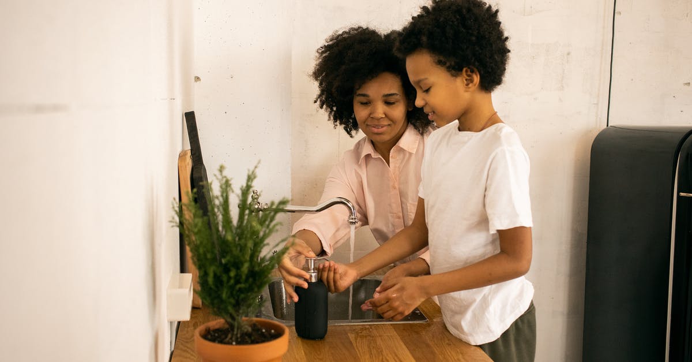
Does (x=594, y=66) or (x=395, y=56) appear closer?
(x=395, y=56)

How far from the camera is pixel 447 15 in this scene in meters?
1.40

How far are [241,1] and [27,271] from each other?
2030 mm

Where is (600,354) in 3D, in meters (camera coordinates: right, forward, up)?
(1.02, 2.48, -0.70)

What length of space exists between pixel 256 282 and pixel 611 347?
7.24ft

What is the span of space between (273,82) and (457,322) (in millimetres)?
1212

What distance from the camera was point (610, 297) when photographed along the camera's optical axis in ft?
7.93

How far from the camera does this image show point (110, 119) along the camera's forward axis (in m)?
0.41

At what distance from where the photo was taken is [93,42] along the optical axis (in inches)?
13.9

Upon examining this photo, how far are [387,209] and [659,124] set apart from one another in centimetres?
137

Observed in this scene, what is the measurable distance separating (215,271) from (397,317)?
0.83 meters

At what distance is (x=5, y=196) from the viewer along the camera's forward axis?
0.22m

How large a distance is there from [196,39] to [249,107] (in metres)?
0.29

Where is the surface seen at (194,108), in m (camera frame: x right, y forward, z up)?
(-0.53, 2.14, 0.25)

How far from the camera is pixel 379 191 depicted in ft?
6.57

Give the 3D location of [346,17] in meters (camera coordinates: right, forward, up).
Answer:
(0.00, 2.29, 0.61)

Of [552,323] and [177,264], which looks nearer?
[177,264]

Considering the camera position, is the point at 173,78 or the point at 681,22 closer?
the point at 173,78

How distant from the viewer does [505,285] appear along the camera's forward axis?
1.38m

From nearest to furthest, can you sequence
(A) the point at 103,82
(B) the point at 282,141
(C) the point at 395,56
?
(A) the point at 103,82, (C) the point at 395,56, (B) the point at 282,141

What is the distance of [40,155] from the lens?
0.26 metres

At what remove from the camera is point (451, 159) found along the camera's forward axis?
138 centimetres

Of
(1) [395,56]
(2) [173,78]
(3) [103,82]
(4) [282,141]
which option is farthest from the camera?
(4) [282,141]
